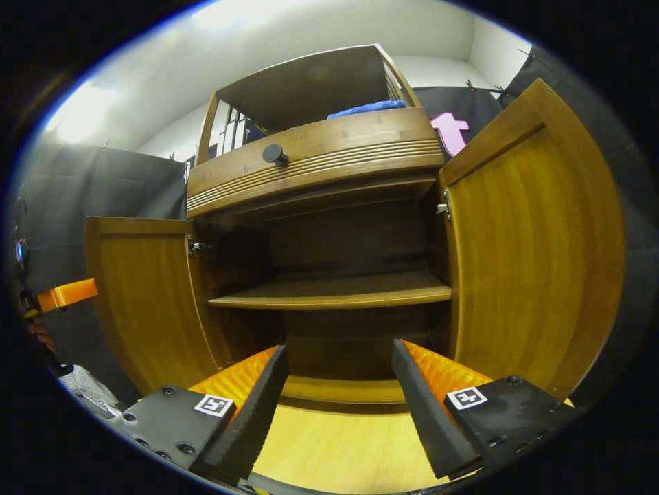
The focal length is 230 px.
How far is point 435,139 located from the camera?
29.7 cm

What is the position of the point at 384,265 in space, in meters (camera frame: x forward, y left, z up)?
(0.665, -0.170, -0.064)

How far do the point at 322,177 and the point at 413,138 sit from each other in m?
0.170

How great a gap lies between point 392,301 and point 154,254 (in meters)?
0.482

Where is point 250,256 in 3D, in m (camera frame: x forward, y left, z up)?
(0.669, 0.253, -0.030)

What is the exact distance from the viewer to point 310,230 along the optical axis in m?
0.727

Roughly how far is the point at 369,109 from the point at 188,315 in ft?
2.036

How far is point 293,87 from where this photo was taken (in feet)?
1.792

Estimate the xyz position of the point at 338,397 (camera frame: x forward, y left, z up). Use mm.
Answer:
(444, -20, -439)

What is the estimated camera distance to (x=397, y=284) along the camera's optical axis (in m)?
0.480

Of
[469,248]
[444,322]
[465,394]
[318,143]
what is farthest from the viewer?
[444,322]

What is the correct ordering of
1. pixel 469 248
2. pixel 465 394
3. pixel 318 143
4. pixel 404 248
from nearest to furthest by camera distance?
pixel 465 394
pixel 469 248
pixel 318 143
pixel 404 248

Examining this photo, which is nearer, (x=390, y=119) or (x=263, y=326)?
(x=390, y=119)

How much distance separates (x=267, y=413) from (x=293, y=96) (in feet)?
2.869

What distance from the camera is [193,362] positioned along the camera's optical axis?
38.1 centimetres

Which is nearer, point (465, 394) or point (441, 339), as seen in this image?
point (465, 394)

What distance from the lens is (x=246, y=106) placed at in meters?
0.607

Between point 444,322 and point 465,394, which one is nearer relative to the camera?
point 465,394

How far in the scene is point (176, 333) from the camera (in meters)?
0.363

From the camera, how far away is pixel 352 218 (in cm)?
68.5

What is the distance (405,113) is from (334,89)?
0.457 m

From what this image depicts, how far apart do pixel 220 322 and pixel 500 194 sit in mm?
637

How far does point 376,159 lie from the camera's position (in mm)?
315
